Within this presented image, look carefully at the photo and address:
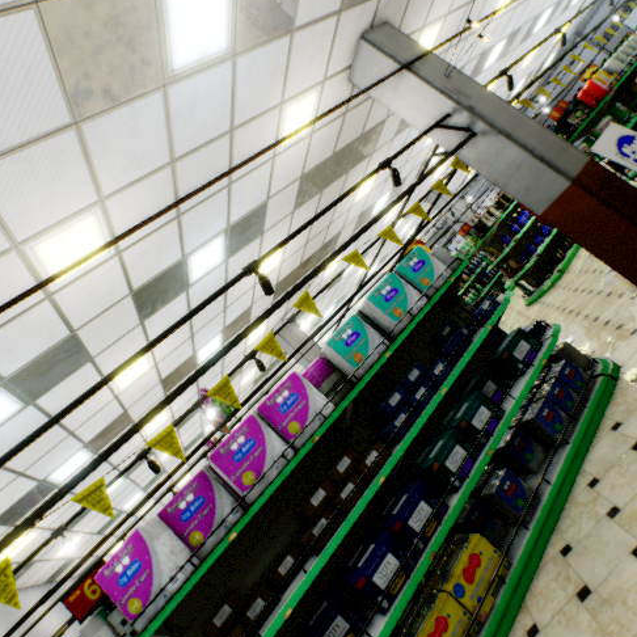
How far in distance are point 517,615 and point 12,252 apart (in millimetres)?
5054

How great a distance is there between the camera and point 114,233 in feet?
15.2

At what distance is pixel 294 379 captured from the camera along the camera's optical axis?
3592mm

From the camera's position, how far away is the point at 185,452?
15537 mm

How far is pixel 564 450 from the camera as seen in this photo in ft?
12.6

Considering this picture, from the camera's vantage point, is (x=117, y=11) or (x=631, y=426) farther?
(x=631, y=426)

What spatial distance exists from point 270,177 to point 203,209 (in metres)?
1.38

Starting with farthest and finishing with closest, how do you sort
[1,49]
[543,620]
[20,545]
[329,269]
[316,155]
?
[329,269], [20,545], [316,155], [543,620], [1,49]

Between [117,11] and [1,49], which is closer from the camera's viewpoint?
[1,49]

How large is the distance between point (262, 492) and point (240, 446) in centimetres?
38

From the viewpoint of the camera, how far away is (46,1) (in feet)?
8.75

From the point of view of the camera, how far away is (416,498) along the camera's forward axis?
3363 millimetres

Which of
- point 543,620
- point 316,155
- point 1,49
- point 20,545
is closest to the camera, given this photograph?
point 1,49

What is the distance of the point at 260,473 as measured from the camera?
126 inches

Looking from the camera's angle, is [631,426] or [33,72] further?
[631,426]

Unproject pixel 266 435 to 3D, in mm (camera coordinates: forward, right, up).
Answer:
(3325, -413, -932)

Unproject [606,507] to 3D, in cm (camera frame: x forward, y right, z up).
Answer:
(310, 210, -138)

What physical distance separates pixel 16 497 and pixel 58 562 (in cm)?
678

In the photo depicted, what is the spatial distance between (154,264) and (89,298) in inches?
37.0

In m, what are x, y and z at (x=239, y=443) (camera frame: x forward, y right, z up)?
(3.26, -0.62, -0.98)

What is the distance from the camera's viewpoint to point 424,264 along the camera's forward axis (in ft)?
14.8

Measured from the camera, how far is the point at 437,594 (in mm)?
3169

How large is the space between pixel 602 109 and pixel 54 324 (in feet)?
30.1
